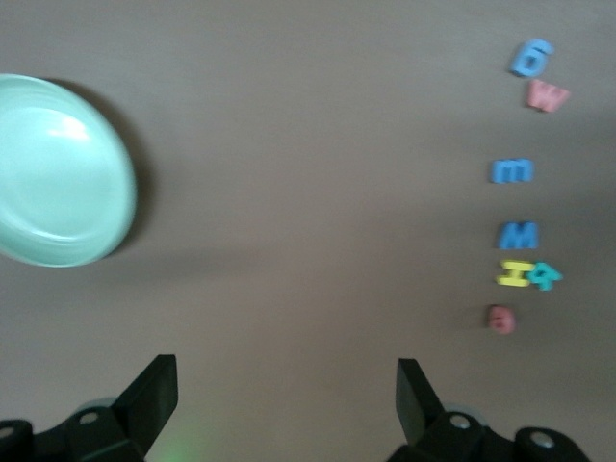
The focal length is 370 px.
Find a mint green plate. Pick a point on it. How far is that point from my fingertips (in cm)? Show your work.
Where the fingertips would meet: at (287, 376), depth ~ 16.4 cm
Mint green plate: at (67, 175), depth ~ 39.7 cm
Ahead = object depth - fingertip depth = 39.7 - 16.4 = 23.3 cm
Right of the fingertips ~ -25.1 cm
Down from the fingertips ~ -12.6 cm
Distance = sqrt(ahead**2 + right**2 + down**2) = sqrt(23.3**2 + (-25.1)**2 + (-12.6)**2) = 36.5 cm
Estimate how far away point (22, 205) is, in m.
0.410
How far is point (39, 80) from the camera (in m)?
0.345
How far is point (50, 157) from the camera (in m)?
0.391
